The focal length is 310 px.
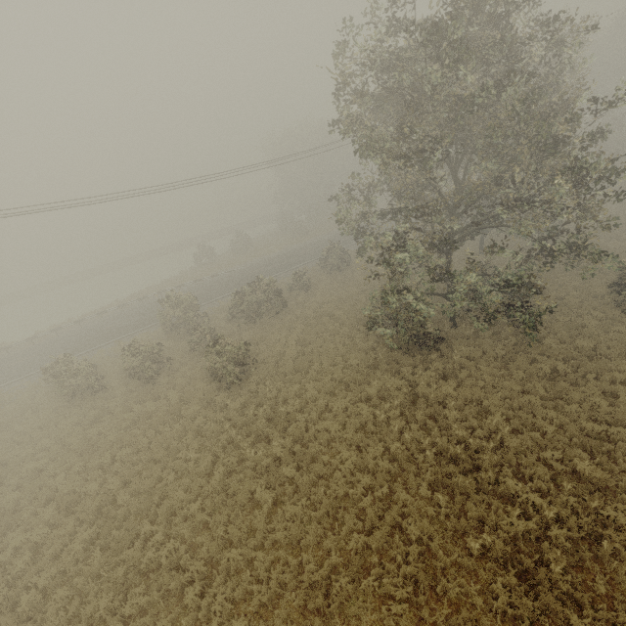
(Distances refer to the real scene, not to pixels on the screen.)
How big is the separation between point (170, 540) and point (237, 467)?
3.13 metres

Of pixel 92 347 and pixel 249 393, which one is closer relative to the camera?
pixel 249 393

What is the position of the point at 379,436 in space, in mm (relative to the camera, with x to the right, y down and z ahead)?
(2615, 4901, 12398)

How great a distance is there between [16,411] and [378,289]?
25.9 m

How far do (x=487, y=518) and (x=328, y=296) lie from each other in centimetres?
1777

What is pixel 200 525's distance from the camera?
11.1 m

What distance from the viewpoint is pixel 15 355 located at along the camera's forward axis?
92.8ft

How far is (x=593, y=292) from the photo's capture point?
60.1ft

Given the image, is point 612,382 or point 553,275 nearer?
point 612,382

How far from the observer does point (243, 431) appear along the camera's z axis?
47.9 ft

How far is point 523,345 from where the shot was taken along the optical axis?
15273 millimetres

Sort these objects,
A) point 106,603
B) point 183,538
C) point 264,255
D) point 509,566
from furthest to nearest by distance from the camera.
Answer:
point 264,255 → point 183,538 → point 106,603 → point 509,566

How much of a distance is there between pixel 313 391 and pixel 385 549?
7164 mm

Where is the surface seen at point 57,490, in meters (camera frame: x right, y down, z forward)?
(-11.33, 7.87, 13.87)

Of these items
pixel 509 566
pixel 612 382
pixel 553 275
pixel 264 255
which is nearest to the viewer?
pixel 509 566

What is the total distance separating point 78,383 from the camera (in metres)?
19.3

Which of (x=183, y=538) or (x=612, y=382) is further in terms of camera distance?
(x=612, y=382)

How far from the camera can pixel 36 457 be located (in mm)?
15812

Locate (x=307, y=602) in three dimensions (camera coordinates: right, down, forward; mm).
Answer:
(-142, 7604, 8234)

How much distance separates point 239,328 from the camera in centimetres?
2442

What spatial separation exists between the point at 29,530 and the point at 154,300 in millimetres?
25215

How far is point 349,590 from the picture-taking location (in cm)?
844
